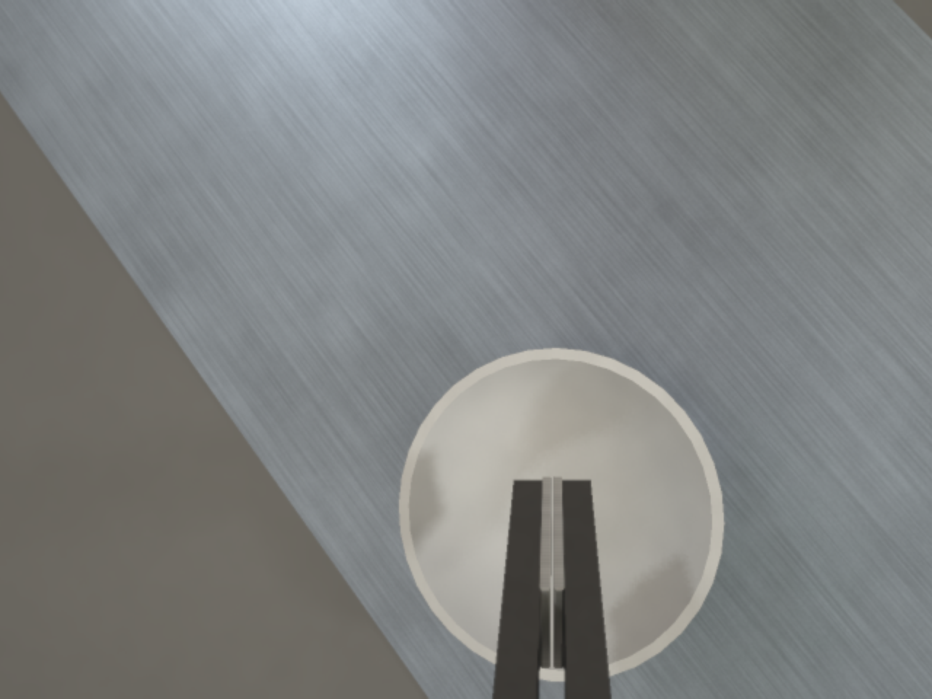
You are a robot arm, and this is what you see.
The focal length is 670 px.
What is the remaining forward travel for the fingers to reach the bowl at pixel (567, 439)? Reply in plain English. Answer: About 4.0 centimeters along the axis.
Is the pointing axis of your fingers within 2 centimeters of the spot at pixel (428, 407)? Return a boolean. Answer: False
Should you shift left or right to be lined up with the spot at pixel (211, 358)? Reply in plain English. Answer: From what I can see, left.
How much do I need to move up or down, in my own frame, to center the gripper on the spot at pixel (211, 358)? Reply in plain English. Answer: 1.0 centimeters up.
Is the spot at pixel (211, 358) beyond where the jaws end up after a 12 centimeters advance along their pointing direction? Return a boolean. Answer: False
